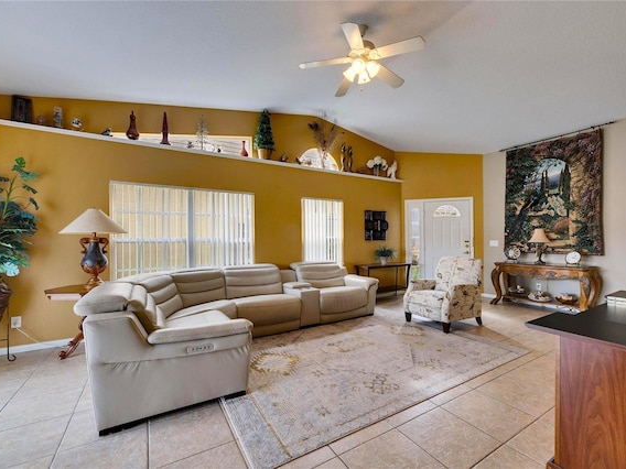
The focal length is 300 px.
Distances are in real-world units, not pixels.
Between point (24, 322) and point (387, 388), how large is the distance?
392 centimetres

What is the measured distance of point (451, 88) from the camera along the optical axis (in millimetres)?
3744

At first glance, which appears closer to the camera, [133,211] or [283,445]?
[283,445]

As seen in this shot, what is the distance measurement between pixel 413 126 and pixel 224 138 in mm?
3182

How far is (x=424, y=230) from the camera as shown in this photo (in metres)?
6.27

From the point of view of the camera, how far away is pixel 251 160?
15.3ft

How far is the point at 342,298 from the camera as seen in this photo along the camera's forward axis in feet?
14.1

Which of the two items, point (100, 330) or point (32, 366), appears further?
point (32, 366)

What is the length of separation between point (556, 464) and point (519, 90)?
390 centimetres

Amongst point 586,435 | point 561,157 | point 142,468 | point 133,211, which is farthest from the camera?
point 561,157

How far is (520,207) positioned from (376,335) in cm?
372

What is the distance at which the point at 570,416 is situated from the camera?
1.42 meters

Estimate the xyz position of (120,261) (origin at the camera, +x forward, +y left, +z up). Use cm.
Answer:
(386, 242, -34)

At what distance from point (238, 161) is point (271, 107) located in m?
1.04

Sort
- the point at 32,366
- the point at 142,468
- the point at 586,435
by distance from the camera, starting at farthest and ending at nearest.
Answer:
the point at 32,366 → the point at 142,468 → the point at 586,435

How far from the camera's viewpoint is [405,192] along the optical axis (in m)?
6.44

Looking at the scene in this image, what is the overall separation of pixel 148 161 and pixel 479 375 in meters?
4.51

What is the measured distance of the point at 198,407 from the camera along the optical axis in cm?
228

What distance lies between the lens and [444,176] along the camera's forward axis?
19.9 ft

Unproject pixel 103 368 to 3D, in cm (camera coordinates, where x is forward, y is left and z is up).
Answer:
(199, 136, -87)

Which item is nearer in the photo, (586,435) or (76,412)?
(586,435)

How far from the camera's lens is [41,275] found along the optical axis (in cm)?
344

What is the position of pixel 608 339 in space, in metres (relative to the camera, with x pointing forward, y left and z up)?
(1.23, -1.28, -0.46)
